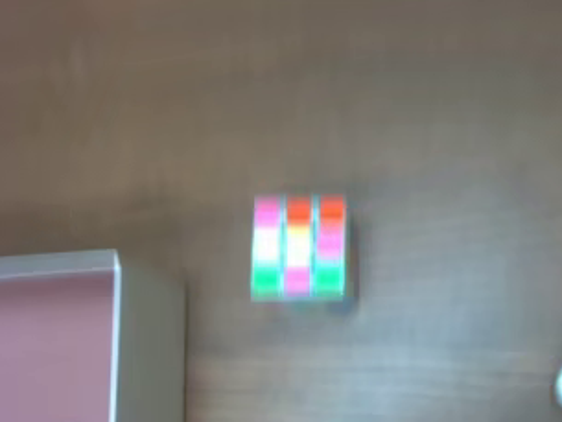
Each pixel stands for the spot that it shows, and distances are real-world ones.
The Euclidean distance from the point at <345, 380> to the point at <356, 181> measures 13.4 centimetres.
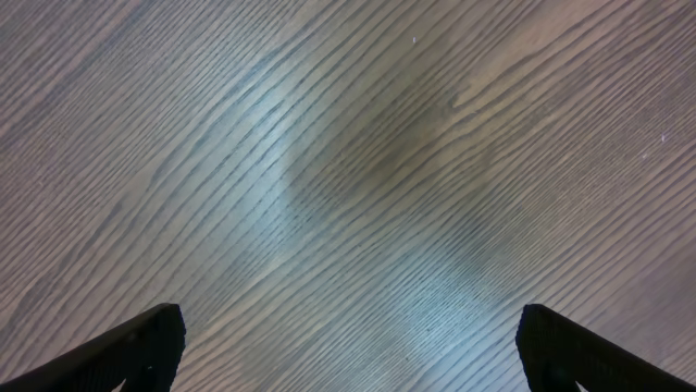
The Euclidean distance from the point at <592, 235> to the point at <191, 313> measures 34.8 centimetres.
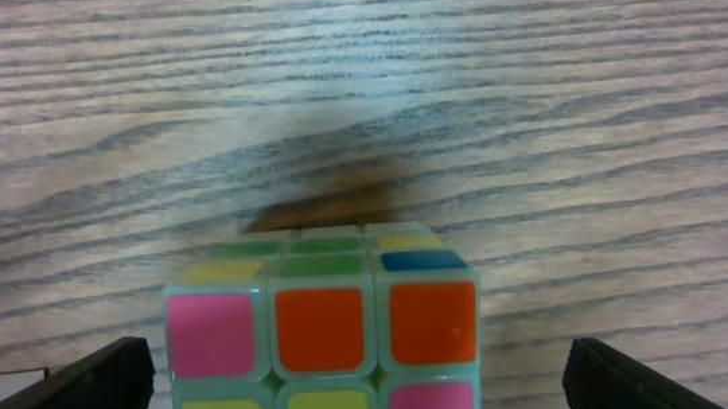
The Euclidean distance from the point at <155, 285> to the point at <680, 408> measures 12.7 centimetres.
